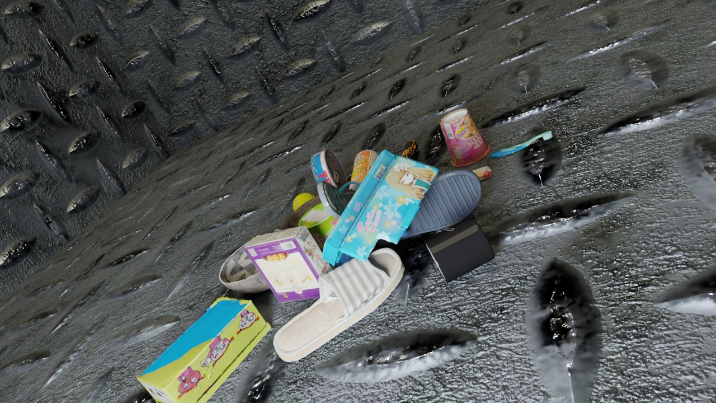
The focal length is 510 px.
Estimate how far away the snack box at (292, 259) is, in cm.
100.1
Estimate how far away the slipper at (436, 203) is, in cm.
102.5
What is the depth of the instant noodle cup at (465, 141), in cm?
119.5
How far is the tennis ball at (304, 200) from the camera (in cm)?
136.9
